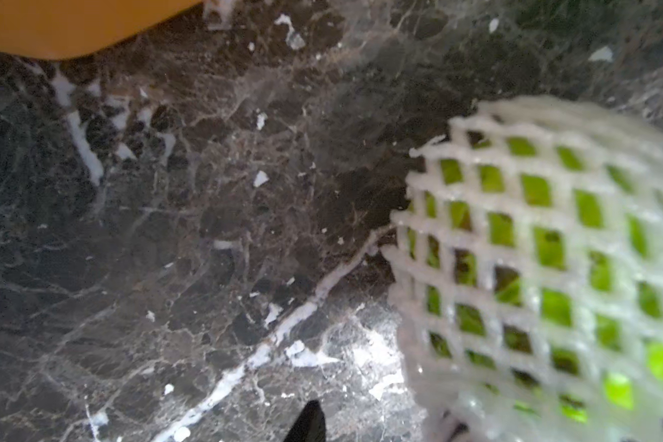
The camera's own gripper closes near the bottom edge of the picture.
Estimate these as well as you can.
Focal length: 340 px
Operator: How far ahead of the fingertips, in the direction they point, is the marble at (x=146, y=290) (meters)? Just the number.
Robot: 0.049
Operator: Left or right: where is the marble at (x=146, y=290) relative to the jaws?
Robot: left
